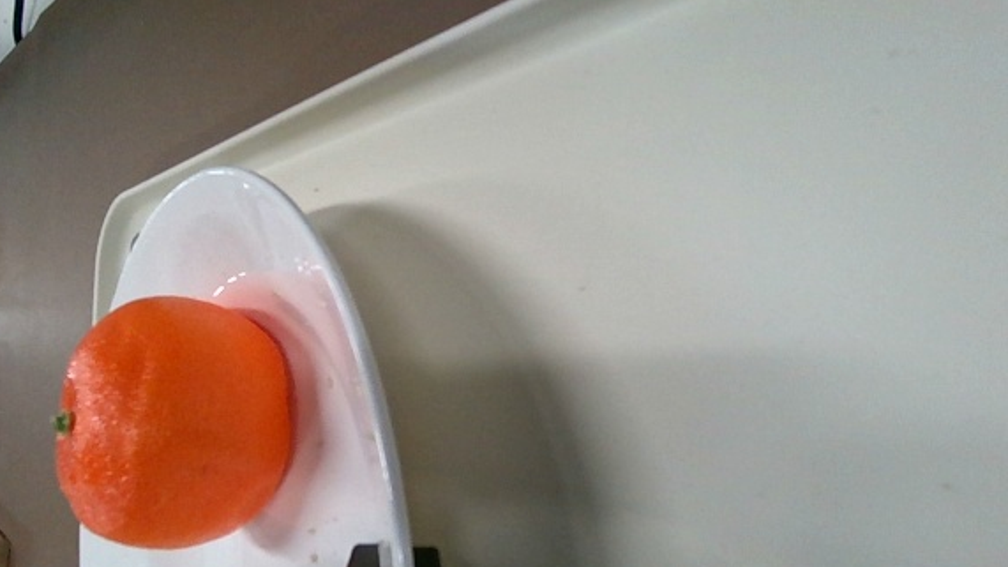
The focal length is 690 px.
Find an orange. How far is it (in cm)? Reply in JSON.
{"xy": [170, 426], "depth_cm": 18.2}
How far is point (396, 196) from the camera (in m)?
0.200
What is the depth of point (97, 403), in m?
0.185
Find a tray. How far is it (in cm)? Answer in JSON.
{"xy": [726, 267], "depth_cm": 12.9}
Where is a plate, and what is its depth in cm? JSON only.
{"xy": [233, 232], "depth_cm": 21.0}
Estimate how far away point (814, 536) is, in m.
0.116
